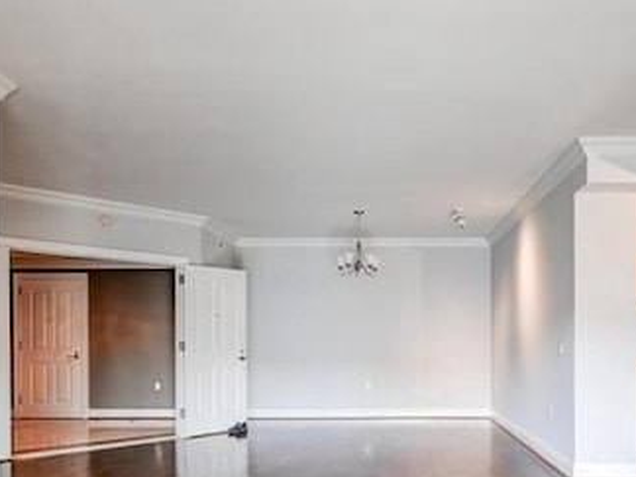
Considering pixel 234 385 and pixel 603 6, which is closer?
pixel 603 6

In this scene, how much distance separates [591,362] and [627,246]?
996 mm

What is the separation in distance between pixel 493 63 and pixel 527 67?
20cm

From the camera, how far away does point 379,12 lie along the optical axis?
313 centimetres

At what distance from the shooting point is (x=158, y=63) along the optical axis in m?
3.84

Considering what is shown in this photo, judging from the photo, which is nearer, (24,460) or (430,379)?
(24,460)

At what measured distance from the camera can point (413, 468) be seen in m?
5.47

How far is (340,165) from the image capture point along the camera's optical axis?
576 cm

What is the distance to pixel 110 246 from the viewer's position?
739cm

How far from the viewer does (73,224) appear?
7111mm

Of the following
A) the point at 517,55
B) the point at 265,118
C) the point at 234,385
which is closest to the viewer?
the point at 517,55

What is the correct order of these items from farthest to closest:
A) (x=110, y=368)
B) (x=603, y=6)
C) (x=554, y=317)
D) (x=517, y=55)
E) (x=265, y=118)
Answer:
1. (x=110, y=368)
2. (x=554, y=317)
3. (x=265, y=118)
4. (x=517, y=55)
5. (x=603, y=6)

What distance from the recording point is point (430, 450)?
6359mm

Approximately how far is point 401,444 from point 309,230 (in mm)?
3385

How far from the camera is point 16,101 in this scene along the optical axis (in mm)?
4528

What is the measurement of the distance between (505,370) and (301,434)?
276cm

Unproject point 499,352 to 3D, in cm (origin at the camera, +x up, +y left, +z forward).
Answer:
(-157, -251, 840)

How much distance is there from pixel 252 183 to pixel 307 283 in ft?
10.8

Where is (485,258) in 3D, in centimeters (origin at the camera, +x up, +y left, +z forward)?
(-30, -252, 928)

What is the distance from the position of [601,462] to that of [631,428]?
1.21 feet

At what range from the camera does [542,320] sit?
6.02 metres

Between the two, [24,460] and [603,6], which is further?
[24,460]

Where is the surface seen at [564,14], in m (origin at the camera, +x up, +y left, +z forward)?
(1.05, -1.18, 3.04)
